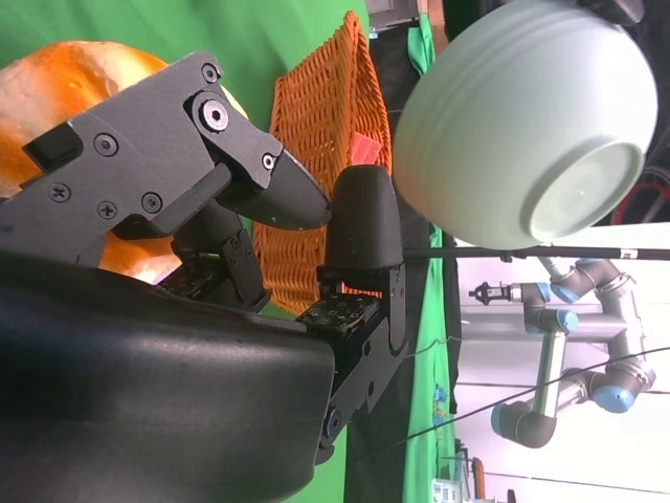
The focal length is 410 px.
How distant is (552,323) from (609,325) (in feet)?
1.060

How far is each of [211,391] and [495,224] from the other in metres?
0.270

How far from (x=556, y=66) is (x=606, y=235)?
1.860 meters

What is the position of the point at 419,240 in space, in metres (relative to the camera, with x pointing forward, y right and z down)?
(0.958, 0.185, -0.024)

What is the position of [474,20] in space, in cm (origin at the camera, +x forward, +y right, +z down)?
(29.9, 10.0, -17.1)

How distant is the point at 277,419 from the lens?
0.088 metres

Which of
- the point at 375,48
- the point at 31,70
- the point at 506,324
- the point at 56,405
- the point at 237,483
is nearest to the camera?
the point at 56,405

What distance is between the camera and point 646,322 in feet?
5.313

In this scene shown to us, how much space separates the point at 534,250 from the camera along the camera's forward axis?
0.852m

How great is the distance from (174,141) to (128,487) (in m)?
0.071

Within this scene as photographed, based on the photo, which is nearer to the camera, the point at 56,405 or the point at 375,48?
the point at 56,405

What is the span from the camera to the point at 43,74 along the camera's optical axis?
0.114 m

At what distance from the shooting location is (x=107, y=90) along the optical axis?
0.389 ft

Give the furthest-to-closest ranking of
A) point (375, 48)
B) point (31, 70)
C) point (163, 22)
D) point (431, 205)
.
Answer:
point (375, 48), point (431, 205), point (163, 22), point (31, 70)

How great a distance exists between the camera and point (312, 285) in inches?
10.91

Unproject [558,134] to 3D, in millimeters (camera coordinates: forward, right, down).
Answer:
(251, 136, -72)

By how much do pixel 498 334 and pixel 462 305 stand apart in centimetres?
17.9

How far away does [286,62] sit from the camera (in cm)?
41.7

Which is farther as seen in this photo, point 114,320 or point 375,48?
point 375,48

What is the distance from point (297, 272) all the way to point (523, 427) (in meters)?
1.241

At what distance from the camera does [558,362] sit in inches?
50.12

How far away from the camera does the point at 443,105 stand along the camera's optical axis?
0.901 feet

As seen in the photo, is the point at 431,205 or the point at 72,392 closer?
the point at 72,392
